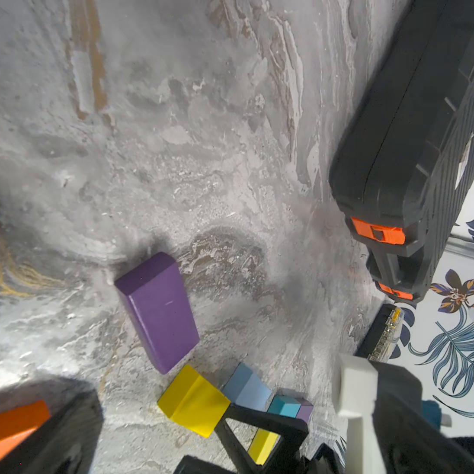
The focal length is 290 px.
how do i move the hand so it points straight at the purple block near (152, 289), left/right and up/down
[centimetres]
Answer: left by 4.1 cm; up by 0.7 cm
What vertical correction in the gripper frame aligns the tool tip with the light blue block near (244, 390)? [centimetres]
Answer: down by 13.0 cm
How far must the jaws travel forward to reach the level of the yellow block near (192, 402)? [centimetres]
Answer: approx. 6.7 cm
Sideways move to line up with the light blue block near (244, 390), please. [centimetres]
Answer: right by 0.7 cm
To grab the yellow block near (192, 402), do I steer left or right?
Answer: left
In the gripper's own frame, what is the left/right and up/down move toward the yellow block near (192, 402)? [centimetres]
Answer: left by 2.9 cm; down by 8.7 cm
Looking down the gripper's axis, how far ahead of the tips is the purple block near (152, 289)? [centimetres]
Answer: approx. 5.5 cm
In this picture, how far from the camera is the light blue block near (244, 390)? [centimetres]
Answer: approx. 25.2 cm
